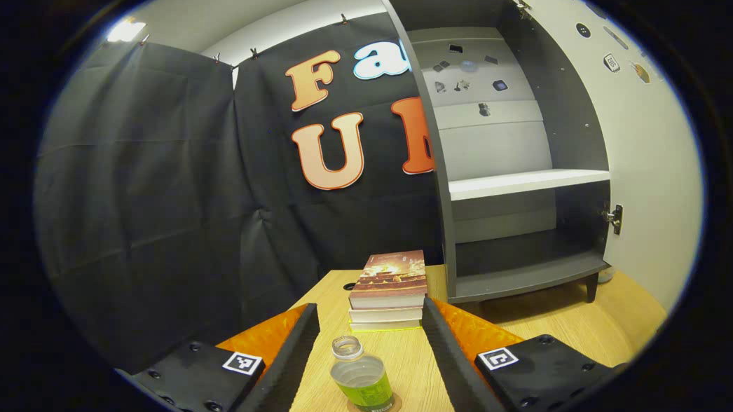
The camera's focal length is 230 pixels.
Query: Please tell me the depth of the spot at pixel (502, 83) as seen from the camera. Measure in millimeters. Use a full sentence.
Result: The distance between the lens and the spot at pixel (502, 83) is 499 mm.
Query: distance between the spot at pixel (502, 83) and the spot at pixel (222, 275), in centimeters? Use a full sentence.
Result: The direct distance between the spot at pixel (502, 83) and the spot at pixel (222, 275) works out to 127.0 cm.
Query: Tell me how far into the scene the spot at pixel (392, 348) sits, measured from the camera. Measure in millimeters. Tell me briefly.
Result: The spot at pixel (392, 348) sits 407 mm from the camera.
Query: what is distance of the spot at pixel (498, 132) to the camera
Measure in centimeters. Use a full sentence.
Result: From the lens, the spot at pixel (498, 132) is about 53.7 cm away.
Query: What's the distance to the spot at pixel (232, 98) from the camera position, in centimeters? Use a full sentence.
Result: The distance from the camera to the spot at pixel (232, 98) is 88.4 cm.
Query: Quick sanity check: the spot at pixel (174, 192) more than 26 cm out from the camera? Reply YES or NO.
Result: YES
